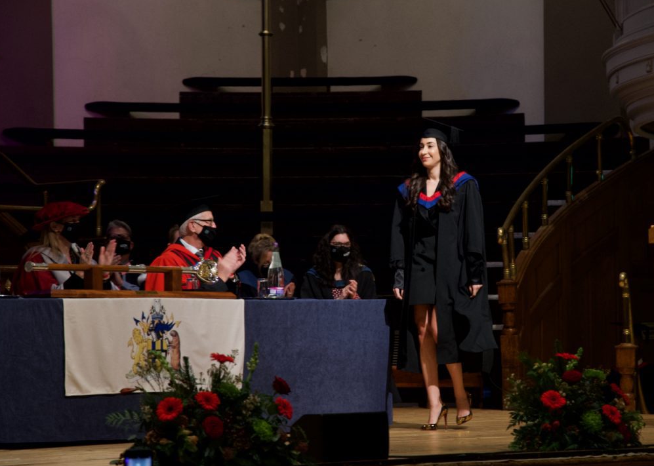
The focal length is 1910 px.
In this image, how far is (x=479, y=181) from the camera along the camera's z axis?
1597cm

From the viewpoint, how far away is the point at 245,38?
21.2 m

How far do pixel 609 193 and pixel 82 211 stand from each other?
5.87 metres

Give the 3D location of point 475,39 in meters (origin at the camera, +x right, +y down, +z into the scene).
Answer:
(1.58, -2.06, 20.35)

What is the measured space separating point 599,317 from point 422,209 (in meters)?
5.08

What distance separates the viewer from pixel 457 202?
9648 mm

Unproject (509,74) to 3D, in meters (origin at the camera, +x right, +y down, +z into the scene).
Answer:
(1.90, -1.66, 19.91)

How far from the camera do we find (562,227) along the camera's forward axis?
46.2 feet

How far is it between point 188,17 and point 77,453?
13.2 m

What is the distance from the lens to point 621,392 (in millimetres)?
7775

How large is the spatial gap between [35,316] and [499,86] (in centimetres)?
1214

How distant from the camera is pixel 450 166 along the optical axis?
9675 millimetres

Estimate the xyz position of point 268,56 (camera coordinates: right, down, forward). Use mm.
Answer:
(-386, -1167, 12625)

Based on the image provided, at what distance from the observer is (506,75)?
65.4 feet

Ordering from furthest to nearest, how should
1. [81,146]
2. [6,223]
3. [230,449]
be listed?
1. [81,146]
2. [6,223]
3. [230,449]

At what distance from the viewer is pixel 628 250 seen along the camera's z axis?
48.4 ft

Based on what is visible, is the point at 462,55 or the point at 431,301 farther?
the point at 462,55

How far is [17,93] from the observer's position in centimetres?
1828

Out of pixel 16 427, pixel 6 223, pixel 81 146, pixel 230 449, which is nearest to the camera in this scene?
pixel 230 449

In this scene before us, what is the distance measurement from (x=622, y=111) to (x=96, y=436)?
10533 millimetres

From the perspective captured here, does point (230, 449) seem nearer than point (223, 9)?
Yes

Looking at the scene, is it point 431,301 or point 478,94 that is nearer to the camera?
point 431,301

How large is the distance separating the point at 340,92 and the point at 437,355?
34.0ft
